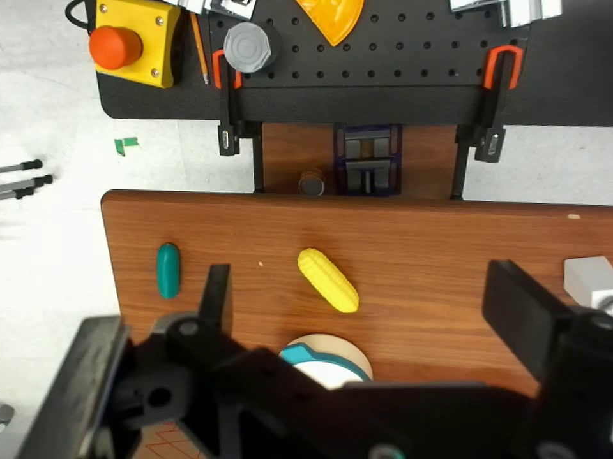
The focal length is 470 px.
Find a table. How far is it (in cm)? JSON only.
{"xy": [417, 232], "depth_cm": 49.8}
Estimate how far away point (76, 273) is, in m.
1.668
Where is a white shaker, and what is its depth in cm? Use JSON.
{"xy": [589, 281], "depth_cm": 44.3}
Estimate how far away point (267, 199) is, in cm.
52.1
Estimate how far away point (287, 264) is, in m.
0.543
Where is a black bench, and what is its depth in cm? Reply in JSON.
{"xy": [353, 103], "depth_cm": 50.0}
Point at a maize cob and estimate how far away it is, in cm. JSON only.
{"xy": [329, 281], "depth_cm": 50.0}
